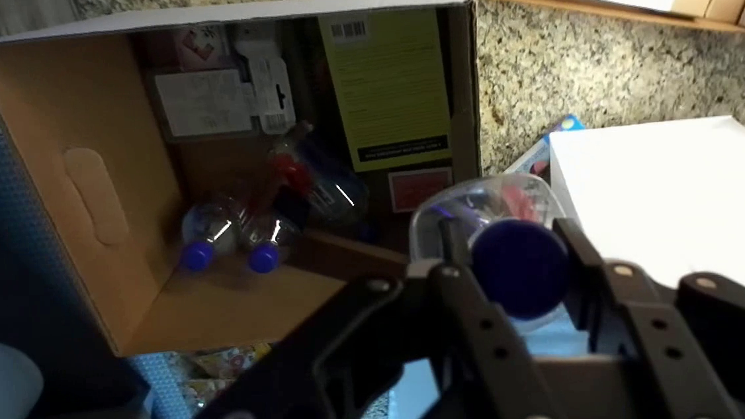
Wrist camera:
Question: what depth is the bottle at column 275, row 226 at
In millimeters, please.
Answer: 587 millimeters, roughly.

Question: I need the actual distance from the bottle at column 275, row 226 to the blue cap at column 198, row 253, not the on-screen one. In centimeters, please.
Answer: Close to 9 centimeters.

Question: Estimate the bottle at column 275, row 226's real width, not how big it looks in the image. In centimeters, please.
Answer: Roughly 6 centimeters.

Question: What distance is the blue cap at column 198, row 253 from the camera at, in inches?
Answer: 21 inches or so.

